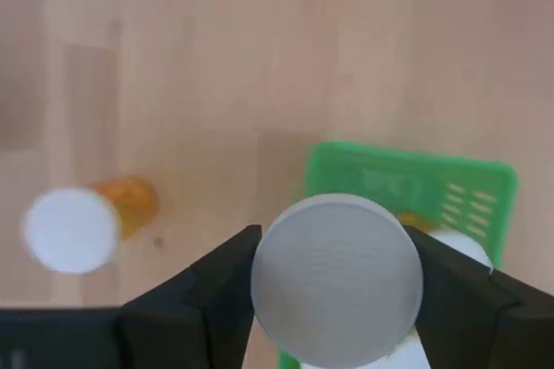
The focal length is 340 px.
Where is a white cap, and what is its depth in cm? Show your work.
Pixel: (72, 230)
Edges: (23, 230), (119, 230)
Span in the image = 119 - 23 = 96 px
Physical span ≈ 4.7 cm
Depth = focal length * physical span / span in the image = 340 * 4.7 / 96 = 16.6 cm
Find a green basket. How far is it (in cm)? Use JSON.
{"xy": [386, 179], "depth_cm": 22.9}
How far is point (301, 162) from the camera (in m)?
0.229
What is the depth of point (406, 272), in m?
0.084
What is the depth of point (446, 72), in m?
0.220
